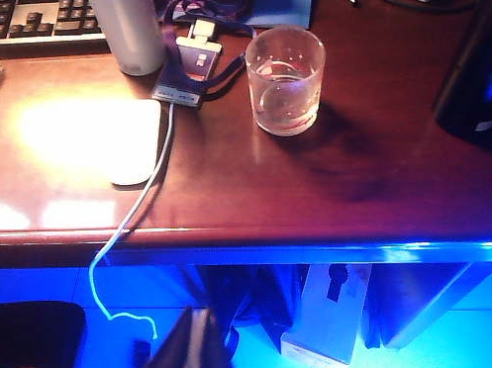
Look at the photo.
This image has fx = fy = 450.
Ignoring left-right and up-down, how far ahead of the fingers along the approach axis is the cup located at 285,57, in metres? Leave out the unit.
0.404
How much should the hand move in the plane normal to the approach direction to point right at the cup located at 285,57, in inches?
right: 2.1 and down: 3.3
